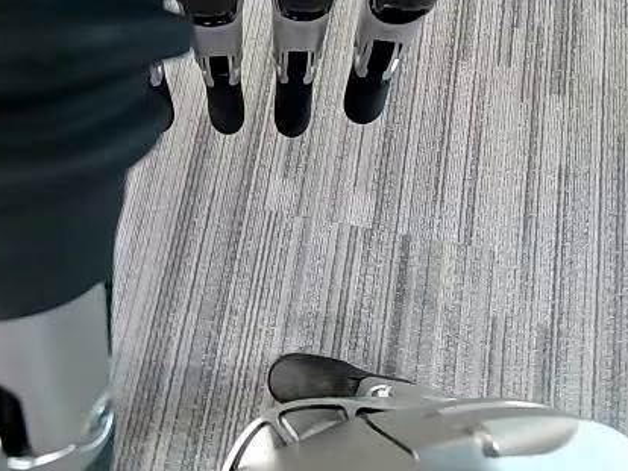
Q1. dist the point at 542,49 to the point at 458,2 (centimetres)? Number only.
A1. 12.5

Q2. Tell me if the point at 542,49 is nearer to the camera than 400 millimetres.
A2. No

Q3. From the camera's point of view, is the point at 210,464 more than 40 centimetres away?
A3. Yes

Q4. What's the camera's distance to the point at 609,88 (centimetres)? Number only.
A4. 68.5

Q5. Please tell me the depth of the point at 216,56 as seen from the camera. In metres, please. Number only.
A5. 0.150

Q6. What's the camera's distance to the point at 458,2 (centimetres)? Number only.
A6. 68.1

